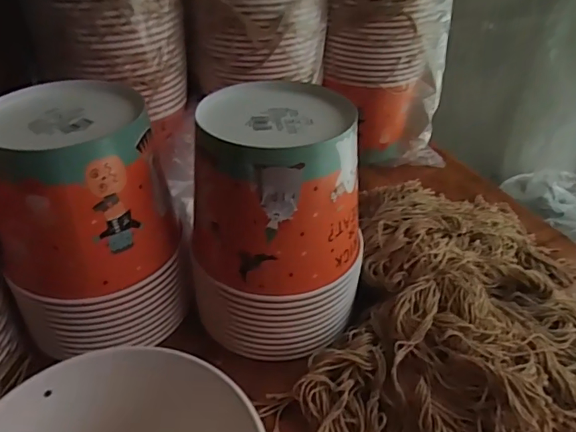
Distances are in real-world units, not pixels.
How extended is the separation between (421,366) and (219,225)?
202 mm

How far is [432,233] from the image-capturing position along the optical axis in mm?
514

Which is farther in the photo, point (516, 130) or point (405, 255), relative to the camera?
point (516, 130)

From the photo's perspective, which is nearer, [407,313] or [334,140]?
[334,140]

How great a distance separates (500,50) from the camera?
1106mm

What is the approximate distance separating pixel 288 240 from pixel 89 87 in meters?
0.220

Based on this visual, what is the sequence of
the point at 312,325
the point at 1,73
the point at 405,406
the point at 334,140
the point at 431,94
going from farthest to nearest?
the point at 431,94, the point at 1,73, the point at 312,325, the point at 405,406, the point at 334,140

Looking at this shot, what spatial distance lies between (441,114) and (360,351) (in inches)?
33.69

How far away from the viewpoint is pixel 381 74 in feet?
2.134

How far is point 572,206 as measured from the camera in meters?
1.128

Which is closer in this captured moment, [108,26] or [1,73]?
[108,26]

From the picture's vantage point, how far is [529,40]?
3.679 feet

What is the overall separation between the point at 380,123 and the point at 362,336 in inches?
14.04

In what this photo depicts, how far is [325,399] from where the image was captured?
1.338ft

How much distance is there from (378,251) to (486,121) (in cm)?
87.2

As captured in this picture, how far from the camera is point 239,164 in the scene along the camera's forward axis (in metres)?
0.360

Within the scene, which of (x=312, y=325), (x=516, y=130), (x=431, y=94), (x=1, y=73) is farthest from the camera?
(x=516, y=130)

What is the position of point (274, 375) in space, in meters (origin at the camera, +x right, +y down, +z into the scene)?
(-0.012, 0.145, 0.447)

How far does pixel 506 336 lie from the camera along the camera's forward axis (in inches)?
16.75

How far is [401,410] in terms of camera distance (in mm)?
402

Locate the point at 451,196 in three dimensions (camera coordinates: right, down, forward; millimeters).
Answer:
(228, -28, 694)

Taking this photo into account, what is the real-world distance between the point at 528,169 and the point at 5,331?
1344mm

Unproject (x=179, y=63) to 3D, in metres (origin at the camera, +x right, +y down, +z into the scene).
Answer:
(-0.124, -0.175, 0.564)
